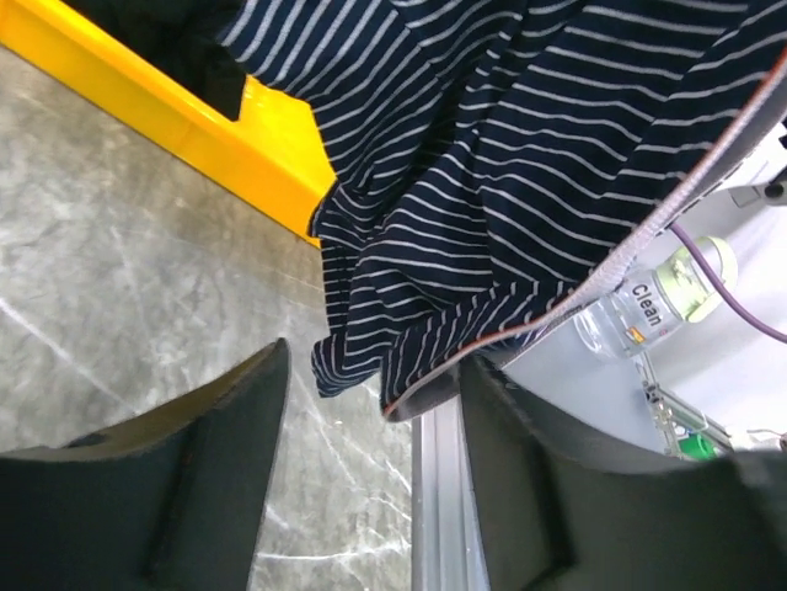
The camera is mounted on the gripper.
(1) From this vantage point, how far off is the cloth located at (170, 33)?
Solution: Around 36.7 centimetres.
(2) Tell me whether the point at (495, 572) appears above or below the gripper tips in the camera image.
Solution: Below.
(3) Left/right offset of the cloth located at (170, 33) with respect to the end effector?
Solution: Left: 16.9 centimetres.
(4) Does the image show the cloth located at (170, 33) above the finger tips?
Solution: Yes.
